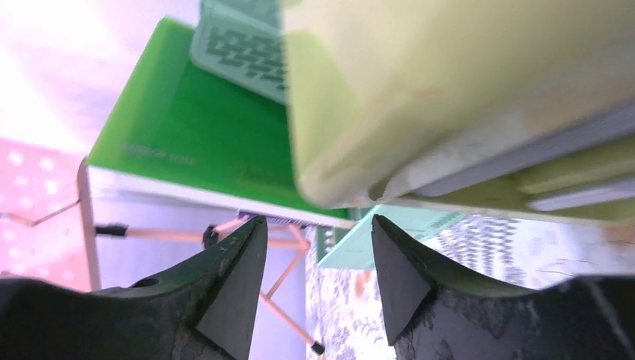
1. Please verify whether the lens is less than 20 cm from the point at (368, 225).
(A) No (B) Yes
(A) No
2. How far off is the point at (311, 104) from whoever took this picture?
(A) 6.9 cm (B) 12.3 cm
(B) 12.3 cm
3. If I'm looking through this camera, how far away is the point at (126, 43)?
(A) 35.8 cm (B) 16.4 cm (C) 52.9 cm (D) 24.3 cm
(C) 52.9 cm
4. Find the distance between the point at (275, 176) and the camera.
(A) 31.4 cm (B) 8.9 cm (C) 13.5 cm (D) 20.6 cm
(A) 31.4 cm
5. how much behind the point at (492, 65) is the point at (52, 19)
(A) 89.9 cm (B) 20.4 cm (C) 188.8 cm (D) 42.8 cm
(D) 42.8 cm
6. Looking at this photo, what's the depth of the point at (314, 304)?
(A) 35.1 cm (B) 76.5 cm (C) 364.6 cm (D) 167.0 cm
(B) 76.5 cm
